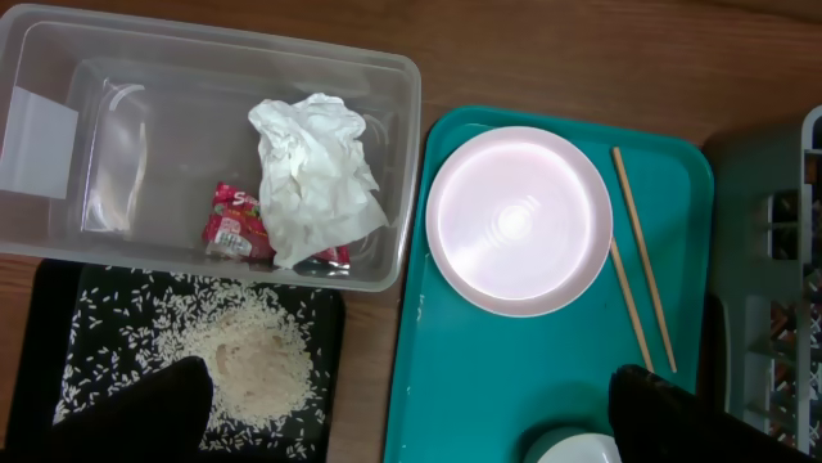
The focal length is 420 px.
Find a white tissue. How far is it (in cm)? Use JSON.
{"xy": [315, 167], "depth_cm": 37.4}
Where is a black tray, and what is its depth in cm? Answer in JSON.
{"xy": [77, 320], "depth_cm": 39.1}
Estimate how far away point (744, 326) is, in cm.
38.7
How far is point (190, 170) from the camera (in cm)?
40.6
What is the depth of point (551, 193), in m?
0.427
